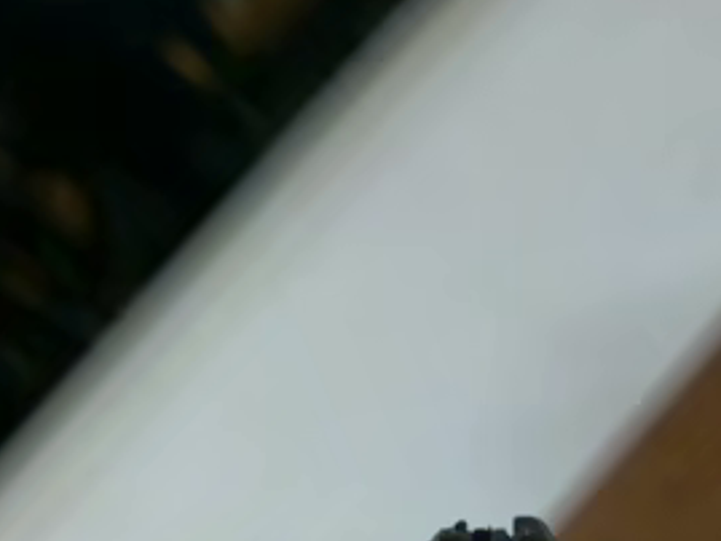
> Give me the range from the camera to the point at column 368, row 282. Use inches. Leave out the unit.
24.3
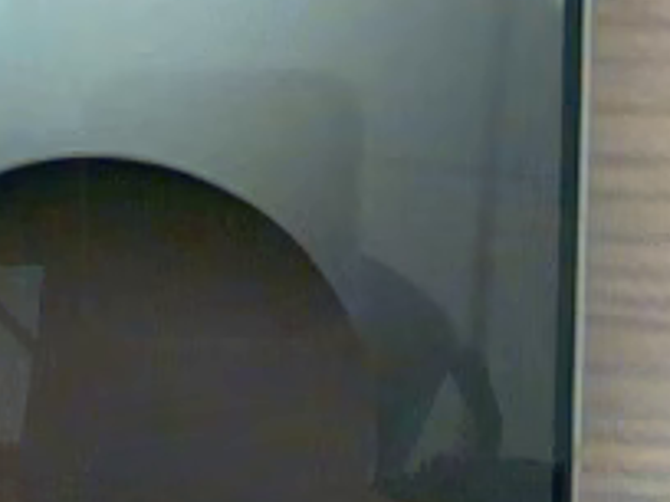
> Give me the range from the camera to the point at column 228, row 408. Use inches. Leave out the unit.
3.5
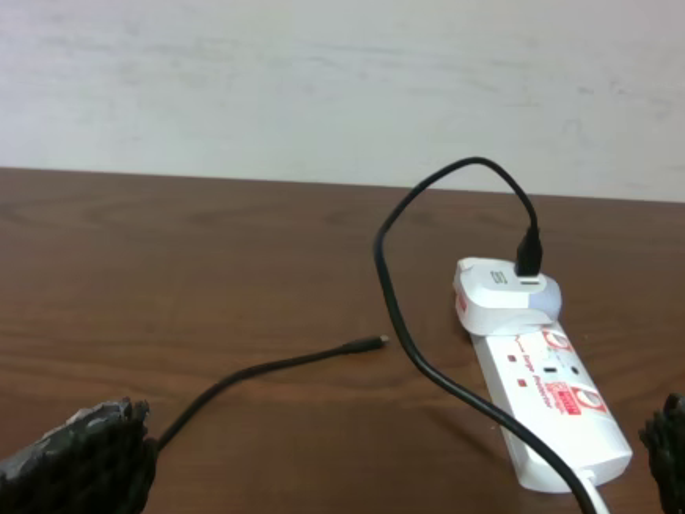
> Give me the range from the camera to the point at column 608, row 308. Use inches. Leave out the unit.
16.4
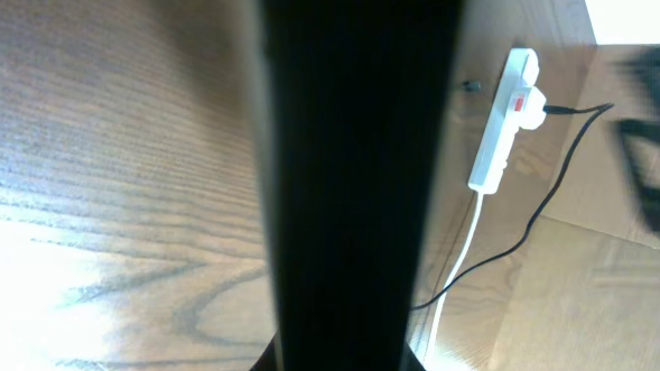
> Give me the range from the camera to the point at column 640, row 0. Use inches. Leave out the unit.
24.5
